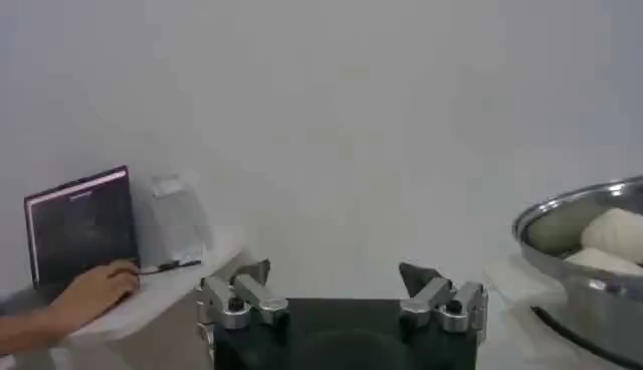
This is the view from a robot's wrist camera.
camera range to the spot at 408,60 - 0.644 metres
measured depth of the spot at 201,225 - 0.833 metres
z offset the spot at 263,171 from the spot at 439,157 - 0.109 metres
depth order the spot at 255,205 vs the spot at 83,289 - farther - the spot at 255,205
